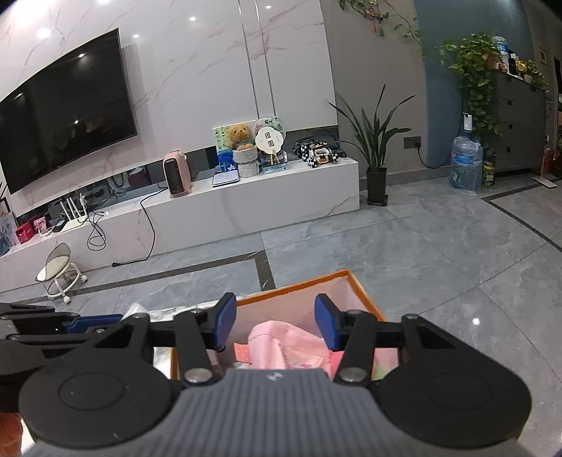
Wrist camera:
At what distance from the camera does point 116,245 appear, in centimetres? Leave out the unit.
139

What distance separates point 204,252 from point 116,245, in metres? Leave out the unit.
0.57

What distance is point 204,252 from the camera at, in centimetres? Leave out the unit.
143

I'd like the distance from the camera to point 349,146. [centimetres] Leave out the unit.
165

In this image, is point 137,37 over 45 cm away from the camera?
yes

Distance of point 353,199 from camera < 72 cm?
no

